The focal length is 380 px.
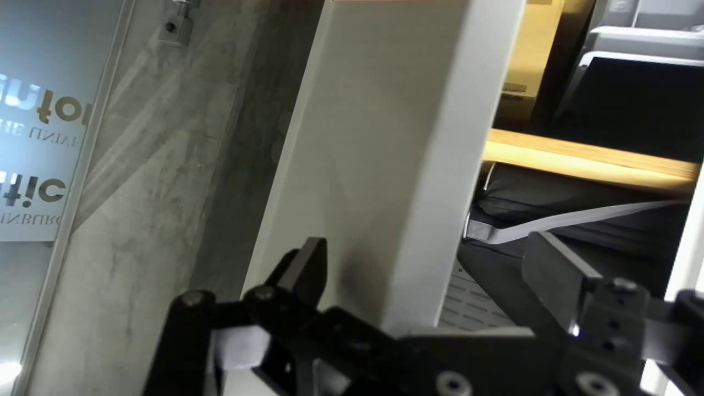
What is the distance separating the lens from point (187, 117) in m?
1.176

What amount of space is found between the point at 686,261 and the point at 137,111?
4.659 ft

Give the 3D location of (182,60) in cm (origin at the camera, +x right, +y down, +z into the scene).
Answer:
(-52.4, -43.9, 120.4)

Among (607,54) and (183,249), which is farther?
(183,249)

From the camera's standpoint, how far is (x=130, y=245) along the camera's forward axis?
120.8 cm

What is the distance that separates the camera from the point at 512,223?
74.2 centimetres

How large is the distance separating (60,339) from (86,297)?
0.183 meters

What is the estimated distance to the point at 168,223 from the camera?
3.818ft

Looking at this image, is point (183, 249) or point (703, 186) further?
point (183, 249)

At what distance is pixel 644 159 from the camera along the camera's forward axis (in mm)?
549

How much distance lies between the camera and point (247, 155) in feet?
3.593

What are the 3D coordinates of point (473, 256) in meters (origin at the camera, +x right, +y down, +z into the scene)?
(0.267, 0.124, 0.792)

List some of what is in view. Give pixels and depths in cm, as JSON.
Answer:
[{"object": "wooden shelf", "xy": [593, 158], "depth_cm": 57.2}, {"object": "grey strap", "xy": [578, 217], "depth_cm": 67.8}]

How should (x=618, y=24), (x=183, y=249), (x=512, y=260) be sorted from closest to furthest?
1. (x=618, y=24)
2. (x=512, y=260)
3. (x=183, y=249)

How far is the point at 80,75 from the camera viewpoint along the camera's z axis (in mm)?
1233

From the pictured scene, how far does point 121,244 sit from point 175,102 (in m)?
0.493

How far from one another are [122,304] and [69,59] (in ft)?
2.612

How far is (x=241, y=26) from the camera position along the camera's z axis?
113.8cm
